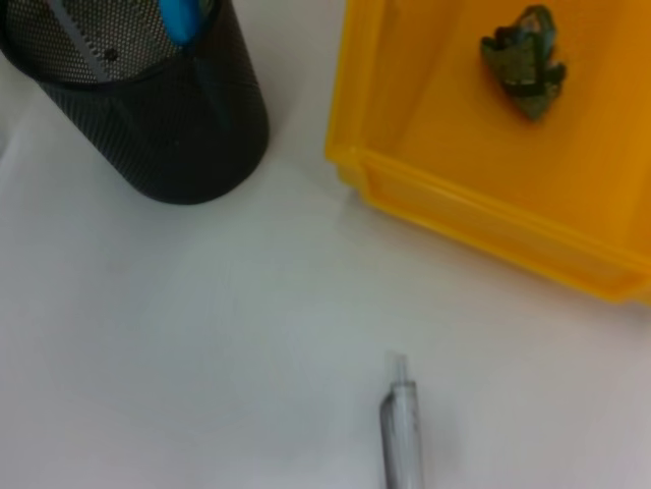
### What distance separates the spot at pixel 228,265 from the camera? Measure in cm. Reply in plain English.
I'd estimate 28.4 centimeters.

### What's the camera's distance to the spot at pixel 42,137? Measure in cm. Reply in plain English.
31.3 centimeters or so.

### depth from camera for the spot at pixel 8,177
Measure in cm. Reply in plain English.
It's roughly 30.7 centimeters from the lens.

### Is the spot at pixel 244,94 nearer than 12 centimeters to the camera or not? Write 1 for yes and 0 for no.
0

### I need the actual distance from the spot at pixel 8,177 to the spot at pixel 61,383, not the on-screen one. Measure in cm. Reply in plain English.
10.8 centimeters

